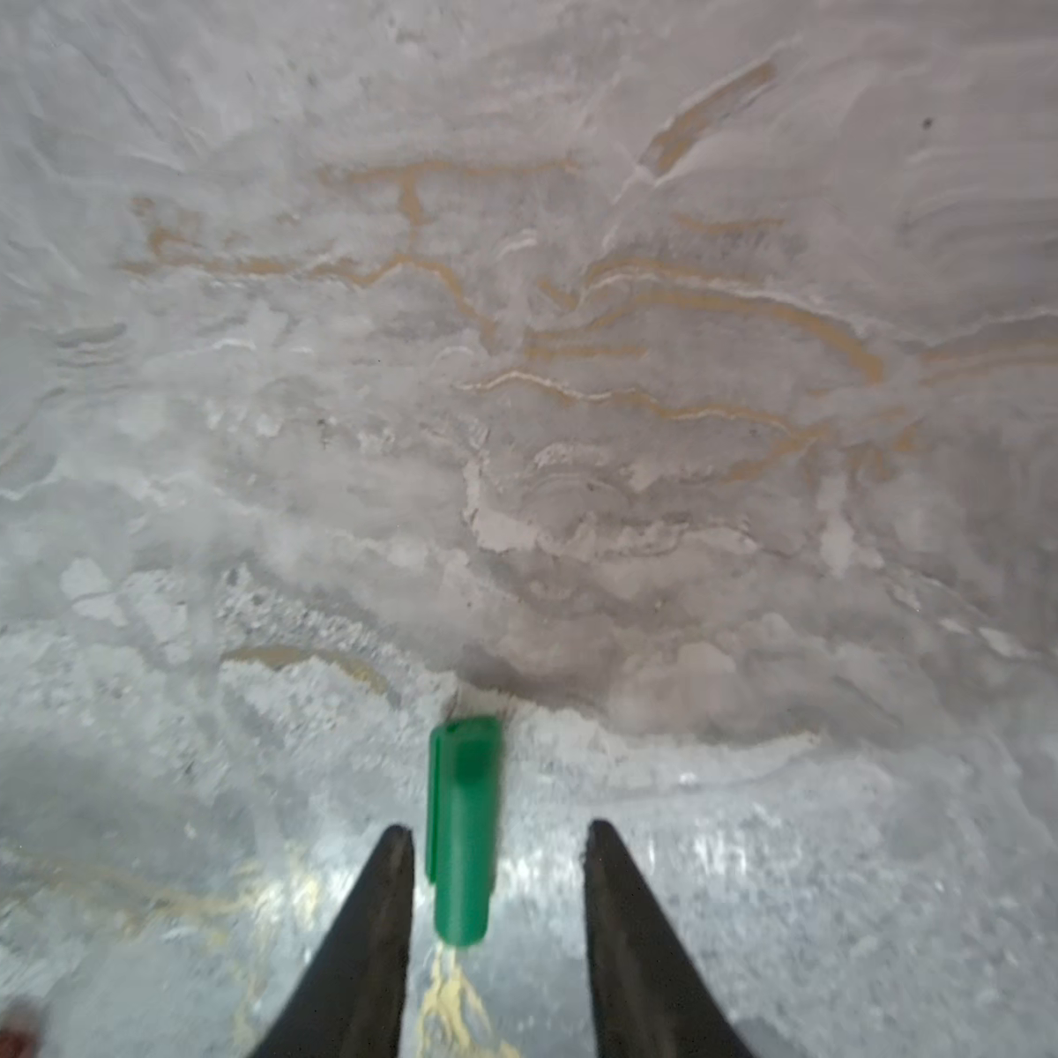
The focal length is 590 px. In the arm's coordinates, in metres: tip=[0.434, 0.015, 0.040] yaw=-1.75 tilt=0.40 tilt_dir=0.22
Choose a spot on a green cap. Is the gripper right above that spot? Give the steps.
Green cap: pixel (465, 825)
Spot straight below the gripper: (527, 778)
Offset right in the picture ≈ -0.011 m
Offset up in the picture ≈ -0.005 m
Picture right, in the arm's axes = (cos(yaw), sin(yaw)) = (cos(-1.75), sin(-1.75)) = (-0.178, -0.984)
Picture up, in the arm's axes = (-sin(yaw), cos(yaw)) = (0.984, -0.178)
Move = offset right × picture right + offset up × picture up = -0.011 × (-0.178, -0.984) + (-0.005) × (0.984, -0.178) = (-0.003, 0.012) m
Goal = tip + move = (0.434, 0.015) + (-0.003, 0.012) = (0.431, 0.027) m
Length of the move = √((-0.003)² + 0.012²) = 0.012 m
Lined up (within 0.02 m)? 0.012 < 0.02, so yes
